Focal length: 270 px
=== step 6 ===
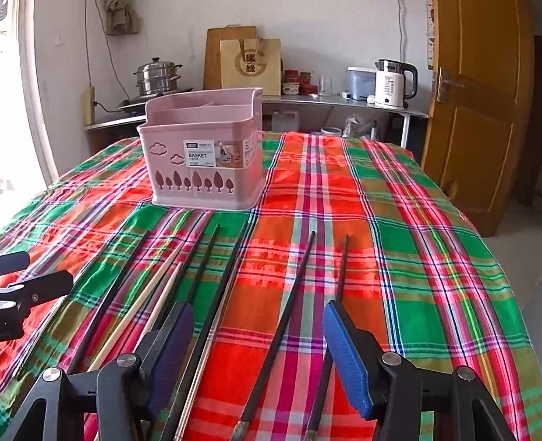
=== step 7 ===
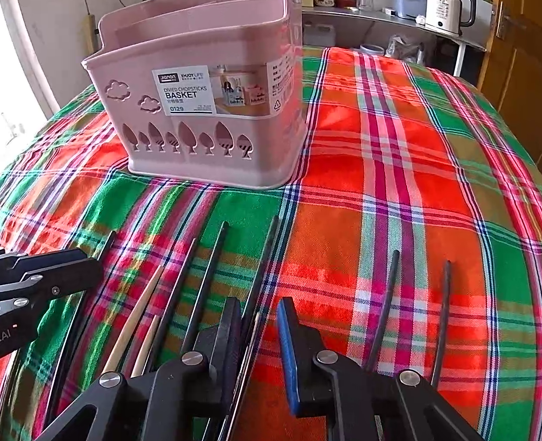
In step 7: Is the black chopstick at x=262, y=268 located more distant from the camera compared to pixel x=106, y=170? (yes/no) no
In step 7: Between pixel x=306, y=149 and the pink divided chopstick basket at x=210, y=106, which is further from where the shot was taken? pixel x=306, y=149
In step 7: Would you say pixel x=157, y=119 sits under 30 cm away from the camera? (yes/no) yes
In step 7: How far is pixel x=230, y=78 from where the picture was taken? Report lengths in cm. 13 cm
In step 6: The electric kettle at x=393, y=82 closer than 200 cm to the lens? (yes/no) yes
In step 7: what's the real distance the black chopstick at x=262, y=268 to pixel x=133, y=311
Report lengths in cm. 8 cm
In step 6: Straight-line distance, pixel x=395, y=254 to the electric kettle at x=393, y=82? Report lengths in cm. 111 cm
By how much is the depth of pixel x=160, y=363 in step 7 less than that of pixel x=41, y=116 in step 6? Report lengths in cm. 81 cm
